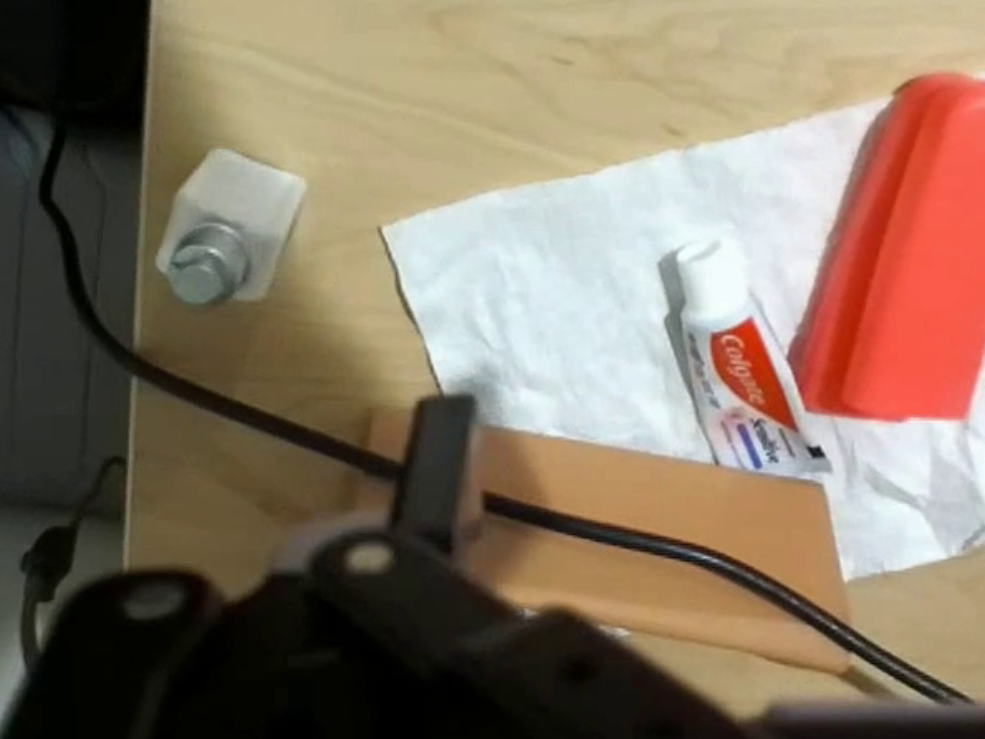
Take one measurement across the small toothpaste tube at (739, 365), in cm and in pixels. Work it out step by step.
Real size ~ 3.0 cm
Edges: (688, 387), (770, 353)
Size in the image = sqrt((770 - 688)**2 + (387 - 353)**2) = 89 px
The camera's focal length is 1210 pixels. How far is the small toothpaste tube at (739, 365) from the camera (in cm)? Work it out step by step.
Distance from the camera = focal length * real size / size in the image = 1210 * 3.0 / 89 = 40.8 cm
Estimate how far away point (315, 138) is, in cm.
37.7
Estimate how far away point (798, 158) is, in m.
0.393
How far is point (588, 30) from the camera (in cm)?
37.3
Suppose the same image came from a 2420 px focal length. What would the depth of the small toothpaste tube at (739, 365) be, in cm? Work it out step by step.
Distance from the camera = focal length * real size / size in the image = 2420 * 3.0 / 89 = 81.6 cm
